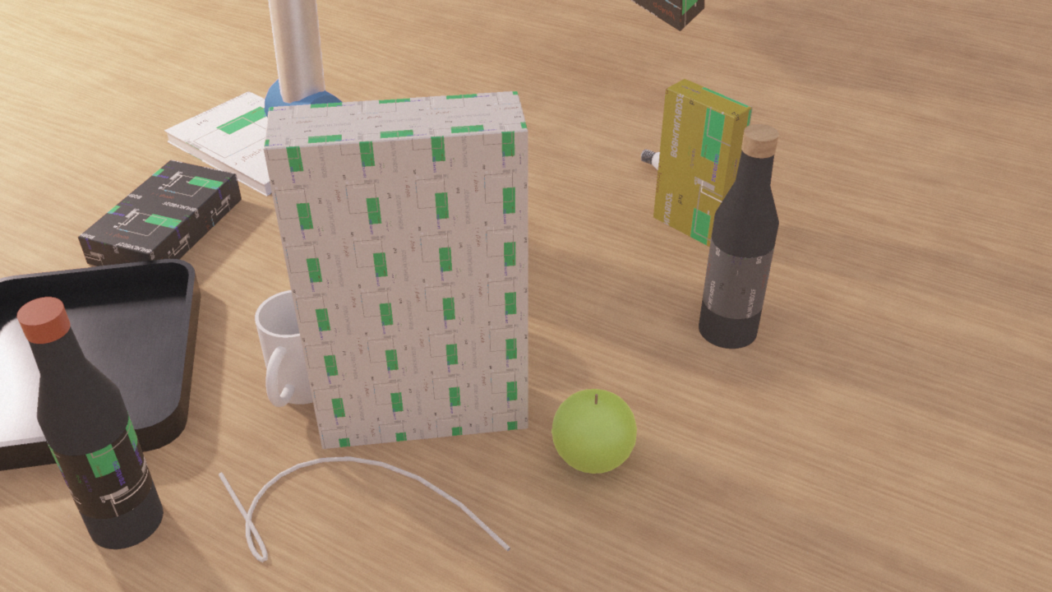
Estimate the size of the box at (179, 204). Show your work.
True size ≈ 17.6 cm
Edges: (108, 265), (221, 170)
Size in pixels = √((221 - 108)² + (265 - 170)²) = 148 px
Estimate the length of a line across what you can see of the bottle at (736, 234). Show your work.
True size ≈ 5.9 cm
Edges: (712, 231), (775, 241)
Size in pixels = √((775 - 712)² + (241 - 231)²) = 64 px
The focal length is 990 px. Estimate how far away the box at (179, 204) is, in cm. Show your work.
Distance = focal length · true size / size in pixels = 990 · 17.6 / 148 = 117.7 cm
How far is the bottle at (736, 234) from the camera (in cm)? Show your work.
Distance = focal length · true size / size in pixels = 990 · 5.9 / 64 = 91.3 cm
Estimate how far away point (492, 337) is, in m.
0.83
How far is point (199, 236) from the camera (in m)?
1.14
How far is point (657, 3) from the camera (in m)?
1.38
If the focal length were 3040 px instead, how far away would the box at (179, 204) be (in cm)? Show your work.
Distance = focal length · true size / size in pixels = 3040 · 17.6 / 148 = 361.5 cm
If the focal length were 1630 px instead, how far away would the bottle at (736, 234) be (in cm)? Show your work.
Distance = focal length · true size / size in pixels = 1630 · 5.9 / 64 = 150.3 cm
